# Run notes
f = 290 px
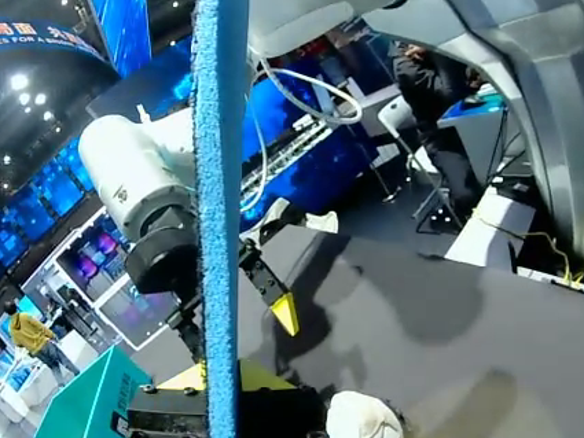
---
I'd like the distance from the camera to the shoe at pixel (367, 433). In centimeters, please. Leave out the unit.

16.8

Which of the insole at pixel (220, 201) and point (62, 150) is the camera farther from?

point (62, 150)

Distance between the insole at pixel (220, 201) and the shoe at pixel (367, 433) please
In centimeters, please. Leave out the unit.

21.0

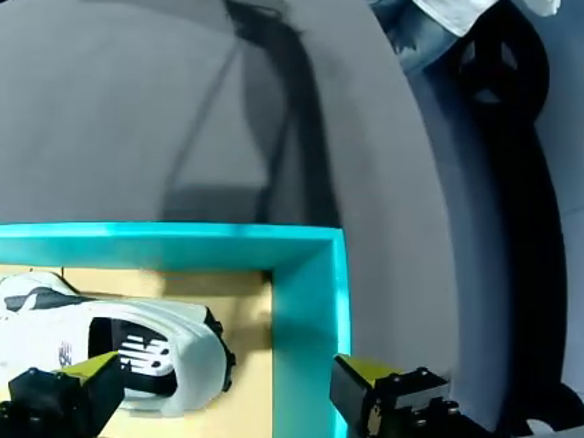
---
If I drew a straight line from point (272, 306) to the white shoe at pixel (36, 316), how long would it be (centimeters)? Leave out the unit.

20.7

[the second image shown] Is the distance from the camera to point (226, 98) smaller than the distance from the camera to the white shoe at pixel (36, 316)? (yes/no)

No.

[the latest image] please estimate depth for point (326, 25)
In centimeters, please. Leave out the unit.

44.5

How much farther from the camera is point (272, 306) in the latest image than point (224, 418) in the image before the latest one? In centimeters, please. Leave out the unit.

21.9

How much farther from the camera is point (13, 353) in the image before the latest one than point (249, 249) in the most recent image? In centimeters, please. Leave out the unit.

287.0

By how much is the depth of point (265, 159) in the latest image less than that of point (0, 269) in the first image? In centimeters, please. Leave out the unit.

353.9

